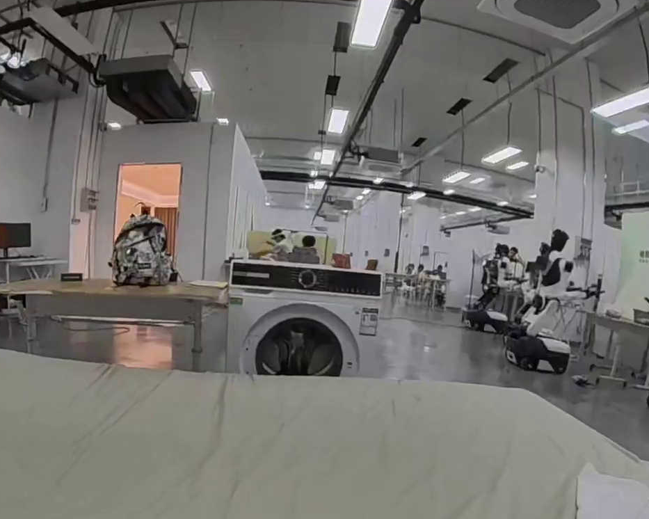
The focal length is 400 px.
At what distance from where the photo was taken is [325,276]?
4.889 ft

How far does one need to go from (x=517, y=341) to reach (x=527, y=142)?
16.039ft

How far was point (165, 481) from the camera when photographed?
1.377 ft

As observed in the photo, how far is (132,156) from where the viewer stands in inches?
242.14

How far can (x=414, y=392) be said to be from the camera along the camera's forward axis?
0.903 meters

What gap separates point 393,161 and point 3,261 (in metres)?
7.084

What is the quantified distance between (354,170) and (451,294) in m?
3.148

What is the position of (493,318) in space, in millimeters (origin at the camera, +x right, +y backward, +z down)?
(2800, -6151, 863)

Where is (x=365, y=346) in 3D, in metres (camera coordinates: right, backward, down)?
(0.163, -1.509, 0.332)

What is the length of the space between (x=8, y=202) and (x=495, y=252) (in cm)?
801.9

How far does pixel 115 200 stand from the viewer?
611.5 cm

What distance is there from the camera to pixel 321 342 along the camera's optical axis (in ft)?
5.161

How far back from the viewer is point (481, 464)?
0.552 meters

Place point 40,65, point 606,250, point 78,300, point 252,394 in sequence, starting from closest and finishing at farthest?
1. point 252,394
2. point 78,300
3. point 40,65
4. point 606,250

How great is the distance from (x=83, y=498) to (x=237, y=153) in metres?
6.795

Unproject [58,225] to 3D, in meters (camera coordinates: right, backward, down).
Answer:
(-4.019, -5.228, -0.734)

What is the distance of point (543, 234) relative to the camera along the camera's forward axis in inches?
245.46

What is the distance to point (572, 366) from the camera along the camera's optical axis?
420.5 centimetres

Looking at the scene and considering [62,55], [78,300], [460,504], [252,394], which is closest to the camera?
[460,504]

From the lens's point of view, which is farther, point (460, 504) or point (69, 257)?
point (69, 257)

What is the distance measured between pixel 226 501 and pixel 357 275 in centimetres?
116.0

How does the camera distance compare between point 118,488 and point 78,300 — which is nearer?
point 118,488
